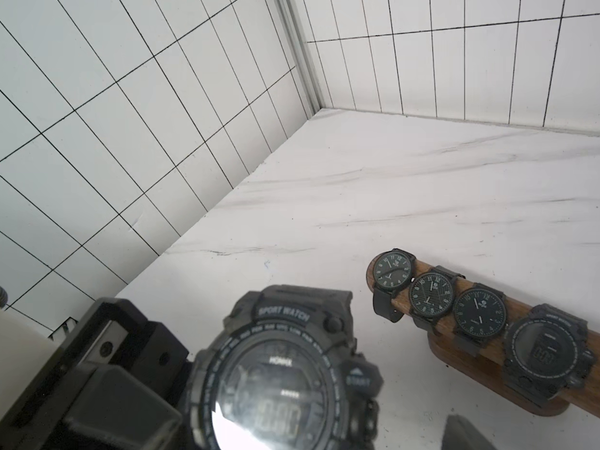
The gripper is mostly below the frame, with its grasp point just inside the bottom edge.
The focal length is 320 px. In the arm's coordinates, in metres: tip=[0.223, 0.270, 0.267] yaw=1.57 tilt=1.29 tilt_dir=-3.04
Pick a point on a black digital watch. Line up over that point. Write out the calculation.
Black digital watch: at (279, 404)
Spot straight below the gripper: (314, 436)
Error right in the picture: about -0.002 m
Error up in the picture: about 0.000 m
Picture right, in the arm's axes = (cos(yaw), sin(yaw)) = (cos(1.57), sin(1.57)) = (0.001, 1.000)
Picture up, in the arm's axes = (-sin(yaw), cos(yaw)) = (-1.000, 0.001)
Move = error right * picture right + error up * picture up = -0.002 * (0.001, 1.000) + 0.000 * (-1.000, 0.001) = (0.000, -0.002) m
Target = tip + move = (0.223, 0.270) + (0.000, -0.002) = (0.223, 0.268) m
Length of the move = sqrt(0.000^2 + (-0.002)^2) = 0.002 m
Lined up before the move (within 0.02 m)? 0.002 < 0.02, so yes
